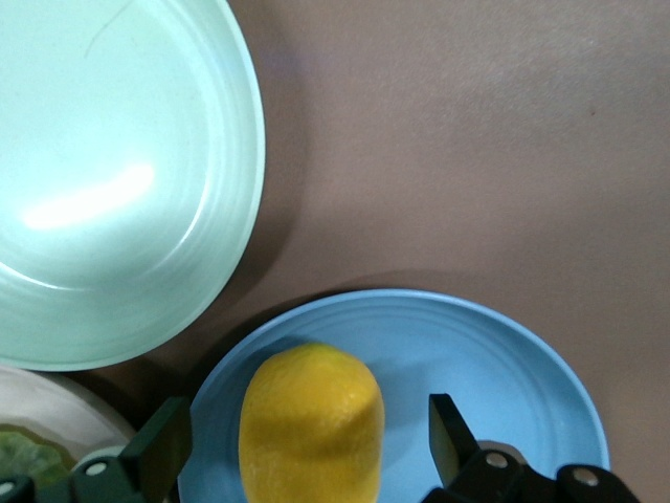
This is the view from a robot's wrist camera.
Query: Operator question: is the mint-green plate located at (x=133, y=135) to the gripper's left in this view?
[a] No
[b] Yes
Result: b
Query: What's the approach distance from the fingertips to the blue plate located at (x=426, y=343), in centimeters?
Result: 1.7 centimeters
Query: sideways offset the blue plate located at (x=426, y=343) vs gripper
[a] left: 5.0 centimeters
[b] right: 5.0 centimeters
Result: b
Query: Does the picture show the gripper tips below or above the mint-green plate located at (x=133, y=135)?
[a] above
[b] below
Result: b
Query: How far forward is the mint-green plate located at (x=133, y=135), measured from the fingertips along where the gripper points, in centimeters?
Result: 1.3 centimeters
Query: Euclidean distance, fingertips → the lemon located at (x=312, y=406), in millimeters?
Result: 17 millimeters
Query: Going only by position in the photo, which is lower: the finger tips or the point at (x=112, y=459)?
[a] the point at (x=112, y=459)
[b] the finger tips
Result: a
